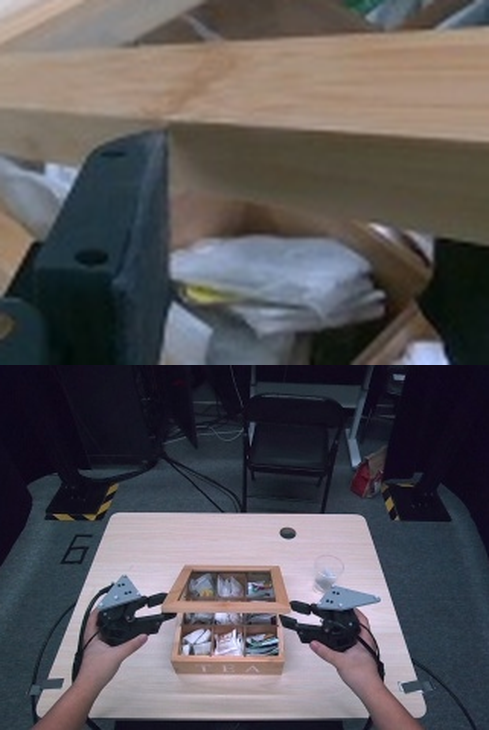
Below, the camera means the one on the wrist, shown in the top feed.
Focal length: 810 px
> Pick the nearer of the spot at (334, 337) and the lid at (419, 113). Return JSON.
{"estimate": "lid at (419, 113)"}
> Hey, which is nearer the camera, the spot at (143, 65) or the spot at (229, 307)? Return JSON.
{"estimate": "spot at (143, 65)"}
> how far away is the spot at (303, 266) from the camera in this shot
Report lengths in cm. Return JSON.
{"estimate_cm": 20.8}
